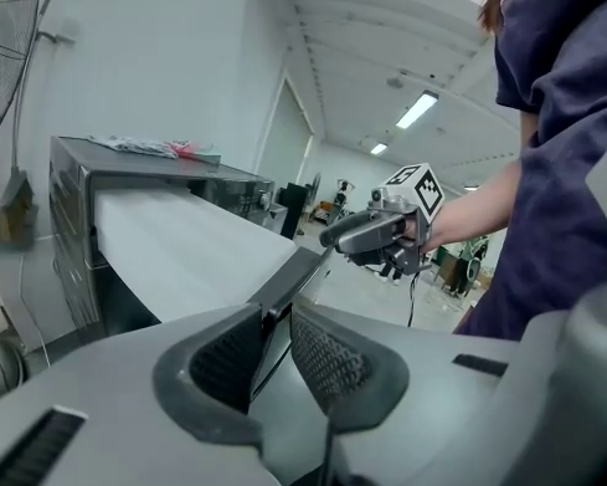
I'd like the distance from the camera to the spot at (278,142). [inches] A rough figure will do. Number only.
115
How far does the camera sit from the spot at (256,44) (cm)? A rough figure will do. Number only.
113
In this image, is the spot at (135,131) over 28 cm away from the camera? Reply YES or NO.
YES
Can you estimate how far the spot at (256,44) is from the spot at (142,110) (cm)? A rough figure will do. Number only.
136
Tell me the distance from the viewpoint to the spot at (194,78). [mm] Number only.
803
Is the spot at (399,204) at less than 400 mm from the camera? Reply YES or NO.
YES
